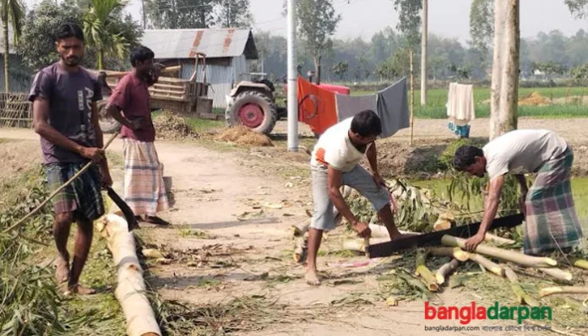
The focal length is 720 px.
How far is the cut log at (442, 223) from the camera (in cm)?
679.7
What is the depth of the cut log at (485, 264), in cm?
570.7
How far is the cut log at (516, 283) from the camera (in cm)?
517.4
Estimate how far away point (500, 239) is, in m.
6.49
